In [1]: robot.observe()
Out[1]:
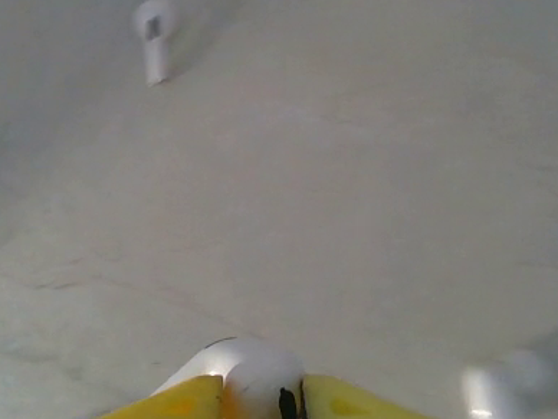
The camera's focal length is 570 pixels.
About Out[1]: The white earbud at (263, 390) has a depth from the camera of 8.6 centimeters.
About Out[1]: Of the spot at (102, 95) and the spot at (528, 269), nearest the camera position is the spot at (528, 269).
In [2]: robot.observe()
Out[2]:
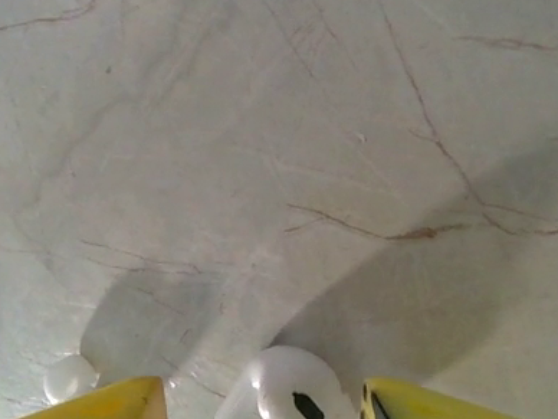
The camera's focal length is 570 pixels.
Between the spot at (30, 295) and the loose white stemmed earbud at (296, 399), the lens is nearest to the loose white stemmed earbud at (296, 399).
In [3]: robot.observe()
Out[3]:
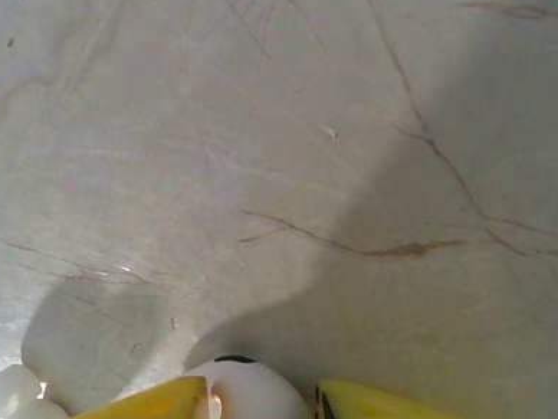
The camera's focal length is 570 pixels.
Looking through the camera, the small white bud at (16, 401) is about 11.9 centimeters away.
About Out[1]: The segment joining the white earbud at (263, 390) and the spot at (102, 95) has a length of 17.0 centimeters.
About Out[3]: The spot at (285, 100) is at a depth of 7.1 centimeters.
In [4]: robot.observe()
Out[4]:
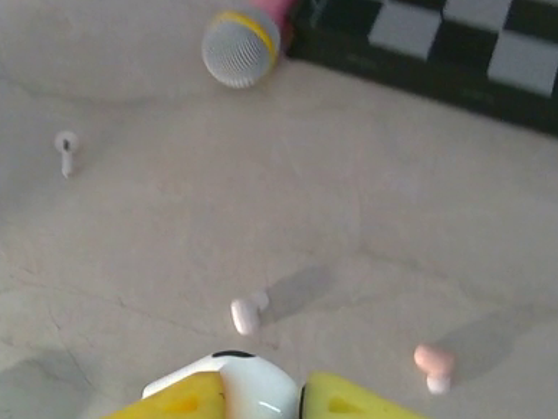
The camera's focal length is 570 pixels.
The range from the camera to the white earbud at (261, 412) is 8.5 centimeters.
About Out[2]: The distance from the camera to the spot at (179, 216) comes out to 11.2 centimeters.
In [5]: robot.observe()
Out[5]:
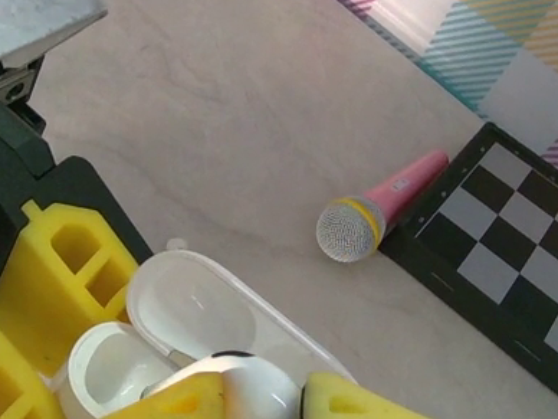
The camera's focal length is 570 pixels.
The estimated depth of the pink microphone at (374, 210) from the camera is 45.4 centimeters.
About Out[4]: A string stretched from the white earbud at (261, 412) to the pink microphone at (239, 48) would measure 32.6 centimeters.
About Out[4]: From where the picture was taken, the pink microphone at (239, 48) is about 37.8 centimeters away.
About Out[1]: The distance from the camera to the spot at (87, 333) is 20.9 centimeters.
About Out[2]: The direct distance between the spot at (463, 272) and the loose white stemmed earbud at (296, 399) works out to 4.0 centimeters.
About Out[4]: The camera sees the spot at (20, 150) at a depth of 39.2 centimeters.
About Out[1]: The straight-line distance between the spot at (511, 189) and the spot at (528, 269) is 2.6 centimeters.
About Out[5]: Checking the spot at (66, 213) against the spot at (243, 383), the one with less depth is the spot at (243, 383).
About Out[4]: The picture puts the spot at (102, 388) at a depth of 32.0 centimeters.
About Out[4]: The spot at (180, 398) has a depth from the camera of 8.2 centimeters.
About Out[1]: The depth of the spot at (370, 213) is 19.3 centimeters.
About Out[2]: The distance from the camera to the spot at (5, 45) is 11.5 centimeters.
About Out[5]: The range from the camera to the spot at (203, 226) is 46.1 centimeters.
